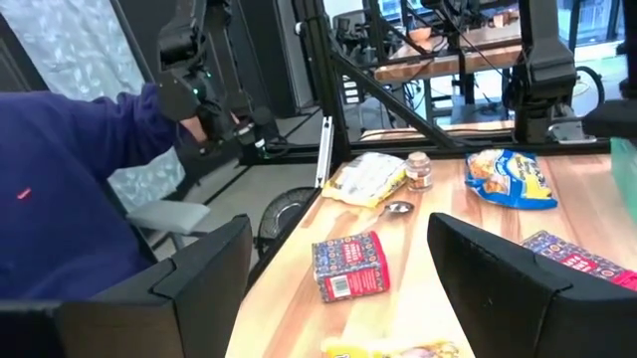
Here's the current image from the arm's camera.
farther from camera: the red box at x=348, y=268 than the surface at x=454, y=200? no
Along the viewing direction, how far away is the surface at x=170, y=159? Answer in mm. 2719
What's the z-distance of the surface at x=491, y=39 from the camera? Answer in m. 1.488
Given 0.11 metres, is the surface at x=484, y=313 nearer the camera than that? yes
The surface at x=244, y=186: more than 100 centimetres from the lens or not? yes
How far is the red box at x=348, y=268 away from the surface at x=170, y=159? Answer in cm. 268.9
